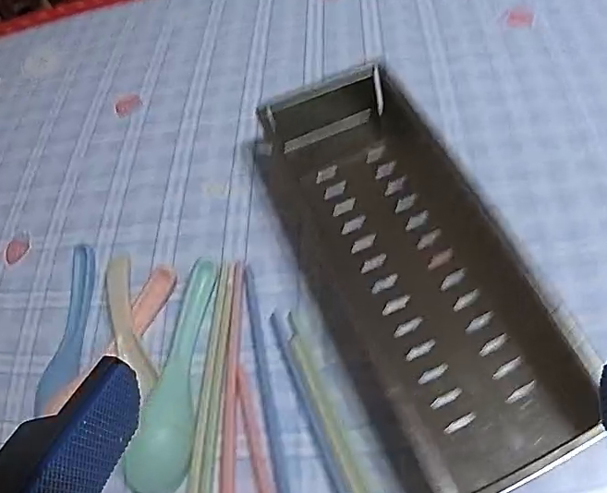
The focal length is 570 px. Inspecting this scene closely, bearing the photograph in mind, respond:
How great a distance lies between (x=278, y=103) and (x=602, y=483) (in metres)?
0.311

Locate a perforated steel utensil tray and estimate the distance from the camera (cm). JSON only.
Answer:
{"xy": [423, 283], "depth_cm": 33.0}

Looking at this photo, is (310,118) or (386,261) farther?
(310,118)

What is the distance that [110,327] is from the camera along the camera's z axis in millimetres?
361

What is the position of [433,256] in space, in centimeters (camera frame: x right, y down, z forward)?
(7.8, 0.6, 33.8)

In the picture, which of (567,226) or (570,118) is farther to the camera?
(570,118)

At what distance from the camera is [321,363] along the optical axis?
318 mm

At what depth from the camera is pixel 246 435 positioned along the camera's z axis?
302 mm

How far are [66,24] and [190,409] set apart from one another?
19.74 inches

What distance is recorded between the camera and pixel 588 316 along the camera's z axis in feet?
0.967

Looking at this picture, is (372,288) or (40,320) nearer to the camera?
(372,288)

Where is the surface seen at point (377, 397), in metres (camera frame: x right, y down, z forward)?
(0.039, 0.082, 0.300)

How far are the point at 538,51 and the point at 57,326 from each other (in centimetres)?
42.5

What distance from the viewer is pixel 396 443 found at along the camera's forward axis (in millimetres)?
284

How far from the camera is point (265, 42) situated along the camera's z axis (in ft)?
1.610

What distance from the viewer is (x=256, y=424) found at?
0.306 m

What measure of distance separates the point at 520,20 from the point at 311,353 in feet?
1.108

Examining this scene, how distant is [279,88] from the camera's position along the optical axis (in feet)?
1.483
